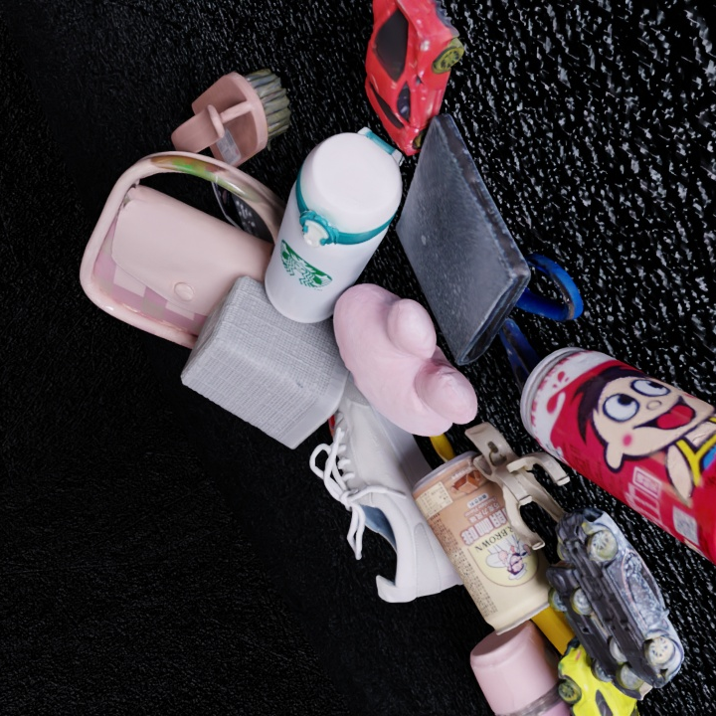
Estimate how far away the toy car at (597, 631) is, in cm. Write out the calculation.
Edge pixels: (550, 568), (637, 698)
True size across the line of sight ≈ 9.4 cm
Size in pixels = √((637 − 550)² + (698 − 568)²) = 156 px
Focal length ≈ 910 px
Depth = focal length × true size / size in pixels = 910 × 9.4 / 156 = 54.8 cm
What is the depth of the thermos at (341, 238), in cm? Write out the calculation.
Edge pixels: (372, 132), (290, 319)
True size across the line of sight ≈ 13.9 cm
Size in pixels = √((372 − 290)² + (319 − 132)²) = 204 px
Depth = focal length × true size / size in pixels = 910 × 13.9 / 204 = 62.0 cm
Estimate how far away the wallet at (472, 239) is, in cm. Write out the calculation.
Edge pixels: (440, 115), (462, 365)
True size across the line of sight ≈ 13.5 cm
Size in pixels = √((462 − 440)² + (365 − 115)²) = 251 px
Depth = focal length × true size / size in pixels = 910 × 13.5 / 251 = 48.9 cm
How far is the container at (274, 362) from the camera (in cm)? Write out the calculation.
Edge pixels: (204, 323), (340, 403)
True size across the line of sight ≈ 13.2 cm
Size in pixels = √((340 − 204)² + (403 − 323)²) = 158 px
Depth = focal length × true size / size in pixels = 910 × 13.2 / 158 = 76.0 cm
